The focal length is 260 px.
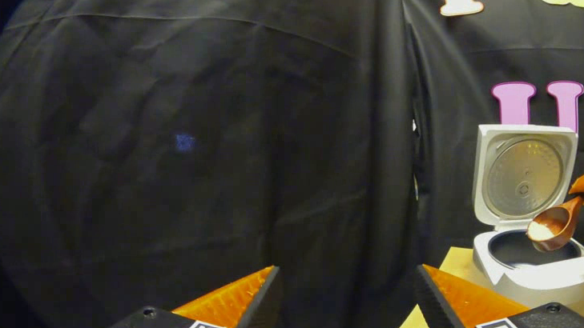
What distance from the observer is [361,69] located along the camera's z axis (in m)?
0.607

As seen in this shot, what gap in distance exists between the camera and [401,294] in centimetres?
80.8

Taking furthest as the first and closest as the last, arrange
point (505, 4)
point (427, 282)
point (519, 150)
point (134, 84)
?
point (505, 4)
point (519, 150)
point (134, 84)
point (427, 282)

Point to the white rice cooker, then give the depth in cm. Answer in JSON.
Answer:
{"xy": [540, 270], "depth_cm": 19.9}

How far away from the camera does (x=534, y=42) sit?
437 mm

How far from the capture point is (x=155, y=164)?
318 millimetres

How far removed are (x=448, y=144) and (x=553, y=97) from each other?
41.5cm

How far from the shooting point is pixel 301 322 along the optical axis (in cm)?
51.8

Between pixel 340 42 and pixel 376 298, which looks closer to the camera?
pixel 340 42

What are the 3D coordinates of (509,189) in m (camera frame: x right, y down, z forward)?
(0.443, 0.067, 0.385)

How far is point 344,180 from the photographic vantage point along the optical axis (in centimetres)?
58.5

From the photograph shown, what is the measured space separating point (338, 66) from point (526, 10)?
73.2 centimetres

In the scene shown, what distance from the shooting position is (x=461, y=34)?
2.132ft

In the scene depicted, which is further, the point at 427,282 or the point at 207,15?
the point at 207,15

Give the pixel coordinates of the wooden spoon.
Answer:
(554, 226)

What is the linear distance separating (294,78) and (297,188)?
0.235 m

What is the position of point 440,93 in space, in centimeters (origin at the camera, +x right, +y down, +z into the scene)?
(48.9, -27.4, 72.4)

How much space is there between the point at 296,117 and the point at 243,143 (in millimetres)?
127

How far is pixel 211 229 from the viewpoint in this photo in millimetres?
375
